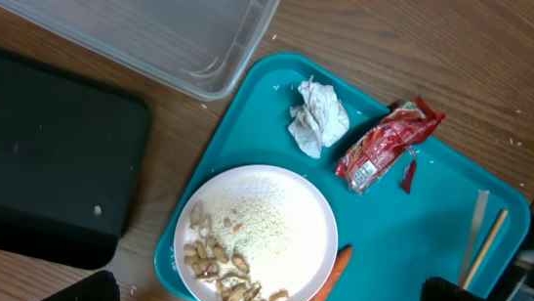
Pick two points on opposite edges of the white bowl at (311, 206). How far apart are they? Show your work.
True span: about 18.6 cm
Edges: (174, 242), (337, 242)
Span in pixels = 337 - 174 = 163 px
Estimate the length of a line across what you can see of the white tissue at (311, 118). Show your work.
True span: about 6.1 cm
Edges: (293, 136), (336, 96)
Span in pixels = sqrt((336 - 293)^2 + (136 - 96)^2) = 59 px
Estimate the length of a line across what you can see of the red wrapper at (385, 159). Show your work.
True span: about 11.5 cm
Edges: (364, 191), (424, 103)
Span in pixels = sqrt((424 - 364)^2 + (191 - 103)^2) = 107 px
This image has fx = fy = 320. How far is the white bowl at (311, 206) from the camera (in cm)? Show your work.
Distance = focal length * true span / span in pixels = 320 * 18.6 / 163 = 36.5 cm
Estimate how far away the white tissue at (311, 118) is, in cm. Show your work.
Distance = focal length * true span / span in pixels = 320 * 6.1 / 59 = 33.1 cm
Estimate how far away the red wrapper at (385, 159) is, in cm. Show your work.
Distance = focal length * true span / span in pixels = 320 * 11.5 / 107 = 34.4 cm
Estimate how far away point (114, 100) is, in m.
0.330
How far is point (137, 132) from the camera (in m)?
0.339
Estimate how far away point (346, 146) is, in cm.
37.1
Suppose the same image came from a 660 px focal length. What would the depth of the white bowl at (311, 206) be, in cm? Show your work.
Distance = focal length * true span / span in pixels = 660 * 18.6 / 163 = 75.3 cm
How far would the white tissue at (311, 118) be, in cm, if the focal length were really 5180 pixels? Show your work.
Distance = focal length * true span / span in pixels = 5180 * 6.1 / 59 = 535.6 cm
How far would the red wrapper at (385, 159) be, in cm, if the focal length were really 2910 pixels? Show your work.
Distance = focal length * true span / span in pixels = 2910 * 11.5 / 107 = 312.8 cm
